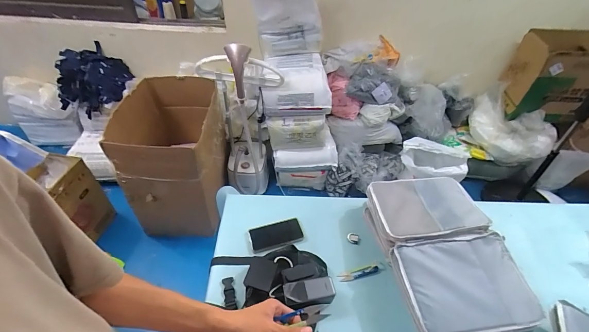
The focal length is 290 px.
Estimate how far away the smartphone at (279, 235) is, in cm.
86.9
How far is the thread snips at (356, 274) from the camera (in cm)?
81.3
